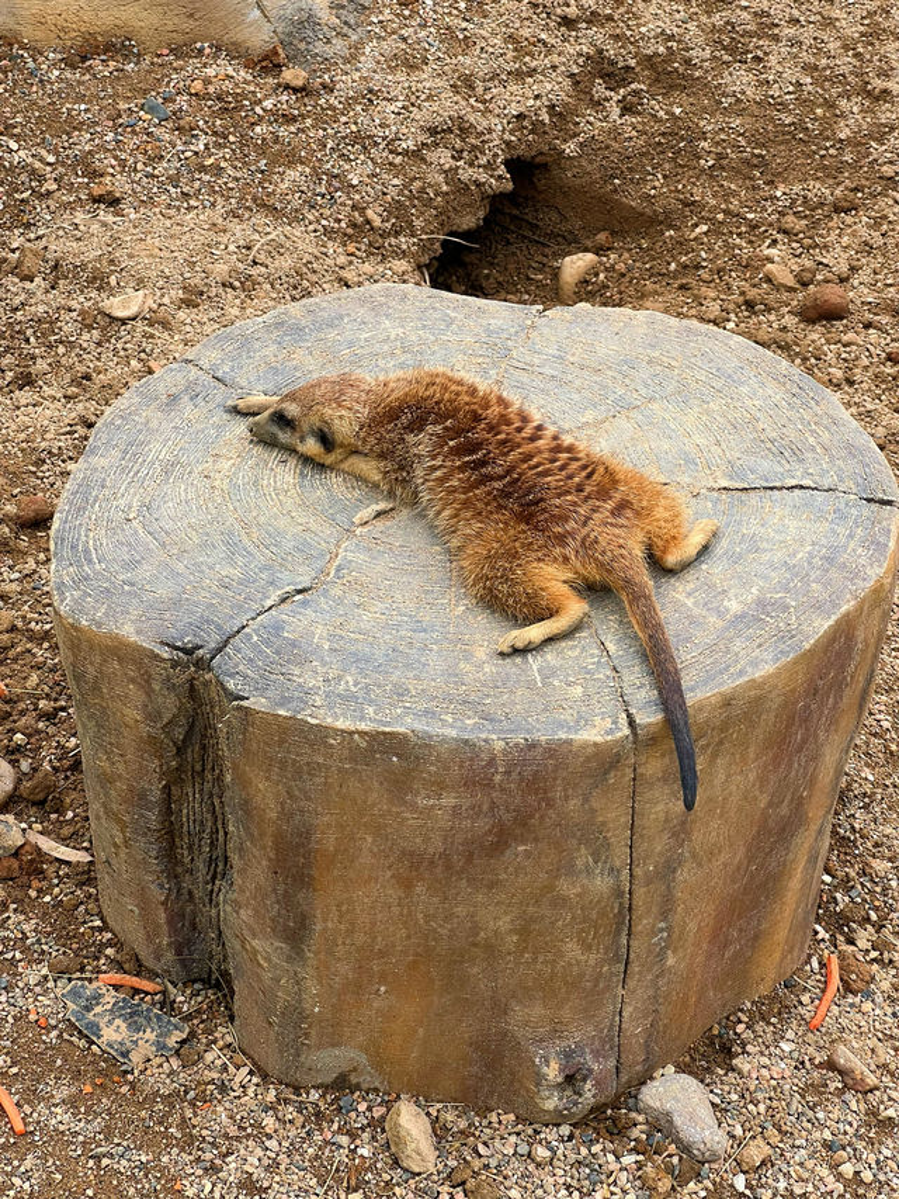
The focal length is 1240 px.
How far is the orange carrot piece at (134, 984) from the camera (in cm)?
275.2
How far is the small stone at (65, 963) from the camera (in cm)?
279.1
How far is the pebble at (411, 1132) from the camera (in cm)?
243.0
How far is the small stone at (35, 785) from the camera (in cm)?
316.6
